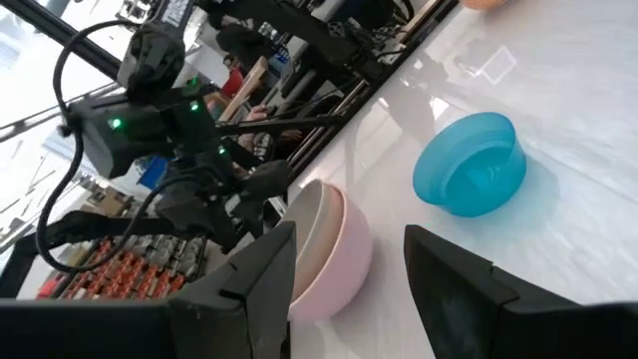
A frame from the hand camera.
[INFO] lateral gap to the blue bowl at [471, 169] (centimetres; count right as positive): 14.8
[INFO] the blue bowl at [471, 169] camera distance (centimetres): 33.7
